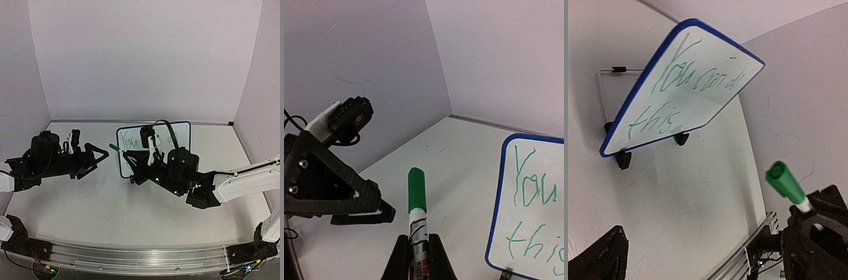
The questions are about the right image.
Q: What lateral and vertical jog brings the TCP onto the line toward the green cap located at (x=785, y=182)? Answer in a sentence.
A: The planar move that aligns the end effector with the green cap located at (x=785, y=182) is 4.1 cm right and 2.4 cm up.
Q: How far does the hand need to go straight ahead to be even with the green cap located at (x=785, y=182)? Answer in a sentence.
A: In the gripper's forward direction, the gap from the tips to the green cap located at (x=785, y=182) measures 1.5 cm.
